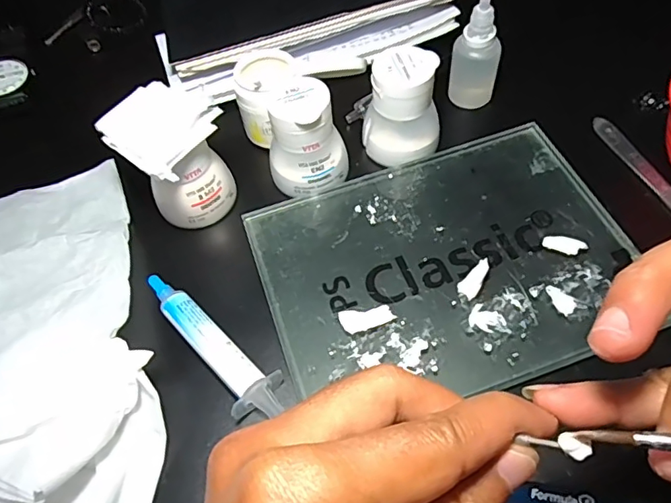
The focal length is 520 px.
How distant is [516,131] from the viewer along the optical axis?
1.127 ft

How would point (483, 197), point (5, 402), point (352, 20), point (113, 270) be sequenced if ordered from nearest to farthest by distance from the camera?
point (5, 402)
point (113, 270)
point (483, 197)
point (352, 20)

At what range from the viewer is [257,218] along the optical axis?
321mm

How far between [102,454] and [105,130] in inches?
6.55

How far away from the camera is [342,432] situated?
15.1 centimetres

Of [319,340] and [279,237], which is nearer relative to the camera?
[319,340]

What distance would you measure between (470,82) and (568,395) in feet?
0.85

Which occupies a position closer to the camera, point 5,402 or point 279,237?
point 5,402

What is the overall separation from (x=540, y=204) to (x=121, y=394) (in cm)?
25.2

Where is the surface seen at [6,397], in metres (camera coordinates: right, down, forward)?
(-0.159, 0.071, 0.252)

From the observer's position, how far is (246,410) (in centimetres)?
25.3

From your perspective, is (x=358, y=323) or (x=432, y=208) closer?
(x=358, y=323)

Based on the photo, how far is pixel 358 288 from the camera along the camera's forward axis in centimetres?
29.1

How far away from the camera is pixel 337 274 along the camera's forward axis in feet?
0.98

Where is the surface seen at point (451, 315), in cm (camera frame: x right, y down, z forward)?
(6.1, 3.4, 27.2)

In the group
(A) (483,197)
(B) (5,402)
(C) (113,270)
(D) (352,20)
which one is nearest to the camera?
(B) (5,402)

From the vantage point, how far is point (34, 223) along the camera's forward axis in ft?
1.06

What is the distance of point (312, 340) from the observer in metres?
0.27

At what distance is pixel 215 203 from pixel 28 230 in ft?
0.38

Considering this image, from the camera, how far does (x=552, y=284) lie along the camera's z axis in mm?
277

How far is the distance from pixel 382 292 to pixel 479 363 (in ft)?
0.21

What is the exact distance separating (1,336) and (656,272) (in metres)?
0.30

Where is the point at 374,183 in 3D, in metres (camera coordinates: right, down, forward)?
(0.025, -0.043, 0.326)
